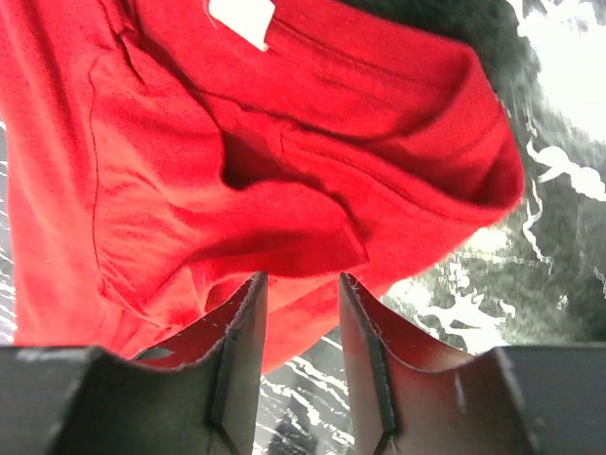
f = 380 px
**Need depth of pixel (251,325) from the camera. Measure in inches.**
Depth: 4.3 in.

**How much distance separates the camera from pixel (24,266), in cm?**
I'd estimate 35.4 cm.

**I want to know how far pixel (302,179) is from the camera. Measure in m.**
Maybe 0.183 m.

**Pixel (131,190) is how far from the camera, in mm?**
I'd estimate 235 mm.

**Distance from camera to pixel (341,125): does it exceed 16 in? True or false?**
false

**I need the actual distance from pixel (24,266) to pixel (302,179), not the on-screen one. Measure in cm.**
Roughly 31.5 cm in a straight line.

